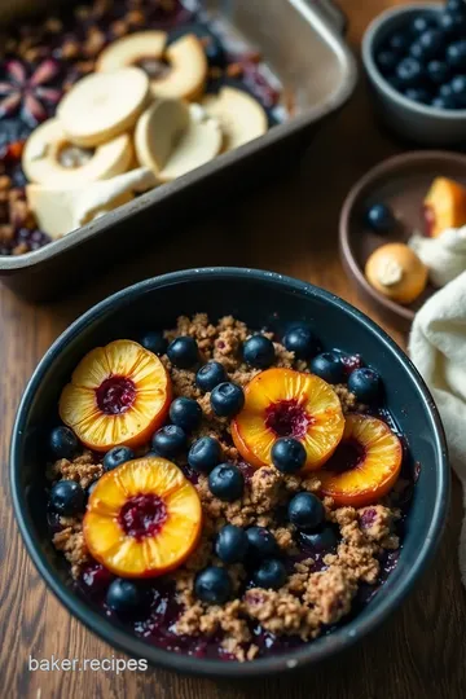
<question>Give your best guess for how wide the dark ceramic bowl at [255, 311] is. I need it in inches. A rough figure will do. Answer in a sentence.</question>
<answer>Measured across, the dark ceramic bowl at [255, 311] comes to 9 in.</answer>
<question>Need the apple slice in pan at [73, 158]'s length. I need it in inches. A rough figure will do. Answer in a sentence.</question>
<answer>At its longest, the apple slice in pan at [73, 158] measures roughly 3 in.</answer>
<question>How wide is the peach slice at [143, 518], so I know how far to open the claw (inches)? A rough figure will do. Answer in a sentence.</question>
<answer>Side to side, the width of the peach slice at [143, 518] is about 2 in.</answer>
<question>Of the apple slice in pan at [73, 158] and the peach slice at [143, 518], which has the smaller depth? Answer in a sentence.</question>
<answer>When the apple slice in pan at [73, 158] and the peach slice at [143, 518] are compared by distance to the camera, the closer is the peach slice.</answer>
